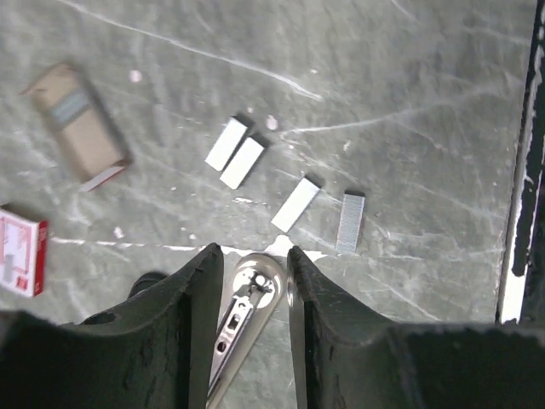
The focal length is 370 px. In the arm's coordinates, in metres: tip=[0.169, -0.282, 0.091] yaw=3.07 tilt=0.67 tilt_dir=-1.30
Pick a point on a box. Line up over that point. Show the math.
Box: at (21, 233)
Where the gripper would land: (293, 202)
Offset right in the image: about -0.212 m
Offset up in the image: about -0.040 m
Image right, in the arm's axes = (cos(yaw), sin(yaw)) = (cos(3.07), sin(3.07)) = (-0.997, 0.072)
Image up, in the arm's axes = (-sin(yaw), cos(yaw)) = (-0.072, -0.997)
Move = offset right * image right + offset up * image up = -0.212 * (-0.997, 0.072) + (-0.040) * (-0.072, -0.997) = (0.214, 0.025) m
New position = tip + move = (0.169, -0.282) + (0.214, 0.025) = (0.383, -0.257) m
Distance to move = sqrt(0.214^2 + 0.025^2) = 0.215 m
Lined up before the move (within 0.02 m)? 0.215 >= 0.02, so no
